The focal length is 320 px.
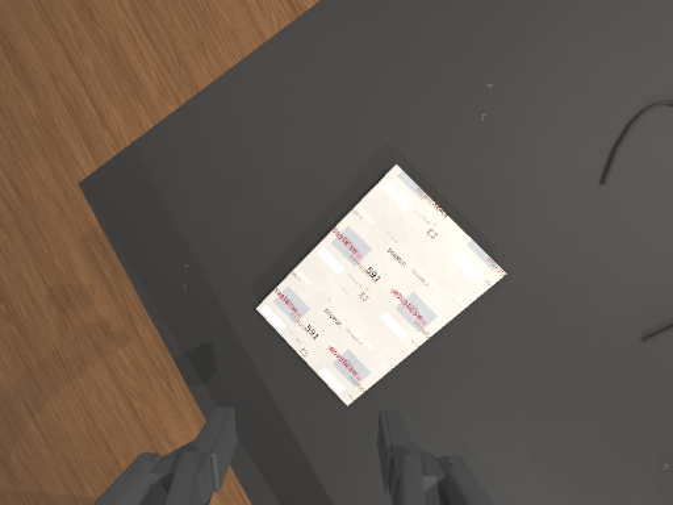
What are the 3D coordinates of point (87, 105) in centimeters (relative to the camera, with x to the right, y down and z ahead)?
(-113.1, -66.6, 147.1)

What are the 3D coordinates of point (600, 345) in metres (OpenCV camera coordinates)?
(0.267, 0.094, 0.328)

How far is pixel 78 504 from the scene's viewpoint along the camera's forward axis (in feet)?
5.88

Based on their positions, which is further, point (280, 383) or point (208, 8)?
point (208, 8)

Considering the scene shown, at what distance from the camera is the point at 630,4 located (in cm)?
28.9

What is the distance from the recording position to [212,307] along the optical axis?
1.359ft

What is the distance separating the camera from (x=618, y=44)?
0.966 feet

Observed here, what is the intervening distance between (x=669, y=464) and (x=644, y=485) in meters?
0.03

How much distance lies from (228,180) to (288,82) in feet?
0.43

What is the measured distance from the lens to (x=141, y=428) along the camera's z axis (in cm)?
163.6

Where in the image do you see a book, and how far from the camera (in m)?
(379, 286), 0.354 m

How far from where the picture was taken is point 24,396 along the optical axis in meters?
1.78

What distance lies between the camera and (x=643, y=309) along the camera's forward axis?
0.32 metres

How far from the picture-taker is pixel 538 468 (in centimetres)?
35.5

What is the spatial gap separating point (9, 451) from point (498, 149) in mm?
2830

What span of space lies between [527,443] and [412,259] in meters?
0.24

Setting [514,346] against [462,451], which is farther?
[462,451]

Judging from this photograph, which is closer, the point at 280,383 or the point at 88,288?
the point at 280,383
